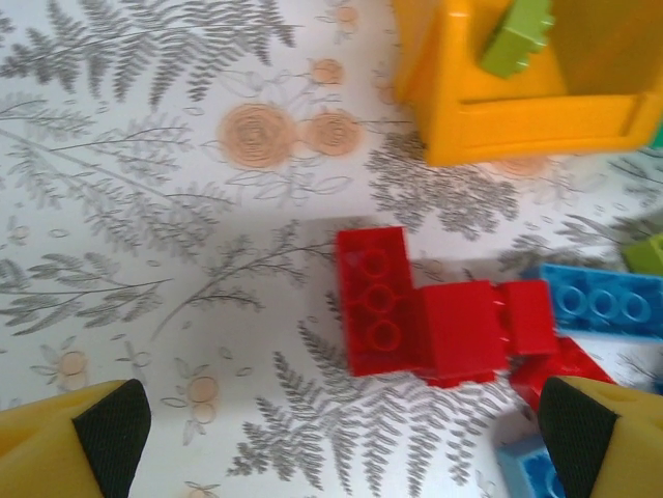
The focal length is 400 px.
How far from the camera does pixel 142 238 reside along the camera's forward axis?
0.195 meters

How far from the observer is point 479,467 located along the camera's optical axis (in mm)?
184

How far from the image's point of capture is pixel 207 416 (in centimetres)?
17.7

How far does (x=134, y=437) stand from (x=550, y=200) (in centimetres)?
22.6

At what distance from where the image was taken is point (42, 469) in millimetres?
63

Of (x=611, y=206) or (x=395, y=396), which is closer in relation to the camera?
(x=395, y=396)

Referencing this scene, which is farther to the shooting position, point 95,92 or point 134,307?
point 95,92

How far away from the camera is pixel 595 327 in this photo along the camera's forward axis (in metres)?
0.191

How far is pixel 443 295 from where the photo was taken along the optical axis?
17.1 cm

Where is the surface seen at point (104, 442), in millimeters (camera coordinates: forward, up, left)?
(78, -38, 45)

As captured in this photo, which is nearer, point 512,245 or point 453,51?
point 453,51

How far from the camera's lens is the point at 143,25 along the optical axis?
0.226 meters

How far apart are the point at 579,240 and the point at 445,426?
0.412 feet

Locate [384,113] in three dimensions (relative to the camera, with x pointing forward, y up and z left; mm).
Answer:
(228, 77, -28)

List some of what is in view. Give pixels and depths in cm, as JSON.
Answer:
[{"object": "flat blue brick", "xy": [606, 300], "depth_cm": 19.2}]

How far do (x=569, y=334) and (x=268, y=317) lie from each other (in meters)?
0.139

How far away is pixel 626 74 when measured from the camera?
207 mm

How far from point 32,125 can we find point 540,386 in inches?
10.93
